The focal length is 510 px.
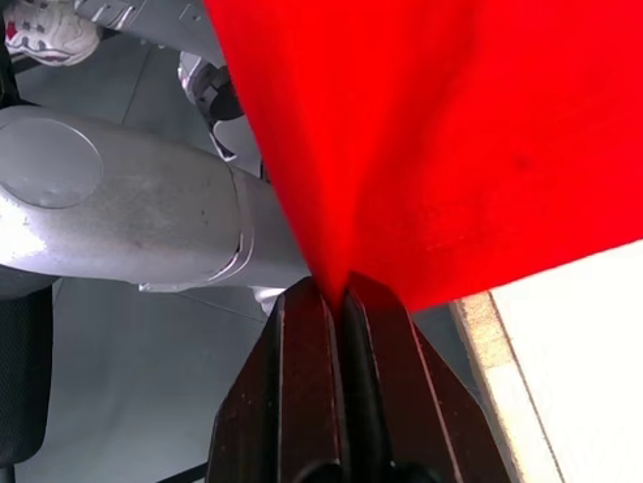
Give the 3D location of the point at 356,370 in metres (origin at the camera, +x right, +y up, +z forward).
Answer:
(0.005, -0.018, 0.071)

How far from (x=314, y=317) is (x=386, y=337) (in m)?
0.011

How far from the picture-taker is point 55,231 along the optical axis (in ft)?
0.779

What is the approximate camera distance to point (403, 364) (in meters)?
0.068

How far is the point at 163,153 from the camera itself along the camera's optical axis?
0.303m

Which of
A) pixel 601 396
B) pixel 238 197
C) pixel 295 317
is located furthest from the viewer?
pixel 238 197

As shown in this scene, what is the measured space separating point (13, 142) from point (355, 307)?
0.222 meters

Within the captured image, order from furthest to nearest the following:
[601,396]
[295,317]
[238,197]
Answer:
1. [238,197]
2. [601,396]
3. [295,317]

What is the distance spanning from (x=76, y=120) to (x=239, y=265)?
138 millimetres

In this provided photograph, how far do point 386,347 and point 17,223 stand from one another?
8.36 inches

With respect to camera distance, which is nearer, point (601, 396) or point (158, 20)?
point (601, 396)

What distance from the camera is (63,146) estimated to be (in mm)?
253

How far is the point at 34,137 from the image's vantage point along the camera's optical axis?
243mm

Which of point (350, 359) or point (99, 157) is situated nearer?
point (350, 359)

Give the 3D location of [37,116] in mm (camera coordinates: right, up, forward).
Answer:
(-142, 62, 248)

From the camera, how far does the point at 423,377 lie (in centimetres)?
6.7

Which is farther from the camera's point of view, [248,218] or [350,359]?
[248,218]

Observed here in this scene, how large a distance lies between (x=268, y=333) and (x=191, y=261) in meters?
0.250

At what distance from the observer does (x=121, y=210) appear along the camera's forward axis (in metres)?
0.267

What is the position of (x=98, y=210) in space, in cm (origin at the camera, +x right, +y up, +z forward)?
(-11.4, 1.6, 25.6)

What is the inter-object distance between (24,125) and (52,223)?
5.1 centimetres

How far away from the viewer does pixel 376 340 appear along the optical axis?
7.2cm

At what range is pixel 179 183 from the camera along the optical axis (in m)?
0.305
